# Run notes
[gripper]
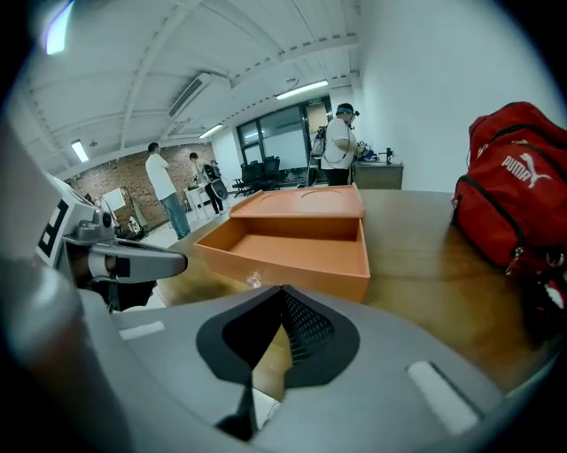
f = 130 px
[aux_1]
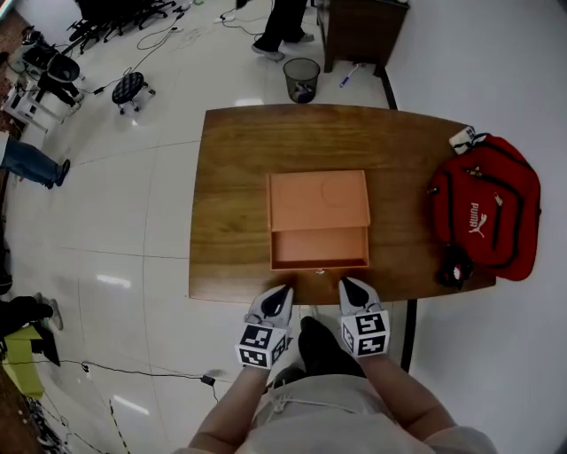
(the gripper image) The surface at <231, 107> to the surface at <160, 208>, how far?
3.72 m
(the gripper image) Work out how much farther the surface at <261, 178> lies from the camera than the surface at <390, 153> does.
2.65 m
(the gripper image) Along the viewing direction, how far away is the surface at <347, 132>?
1.23 m
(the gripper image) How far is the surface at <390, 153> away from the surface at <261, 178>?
3.31 m
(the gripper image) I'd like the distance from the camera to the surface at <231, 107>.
2.98 m
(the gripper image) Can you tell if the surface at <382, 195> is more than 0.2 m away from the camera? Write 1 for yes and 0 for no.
1
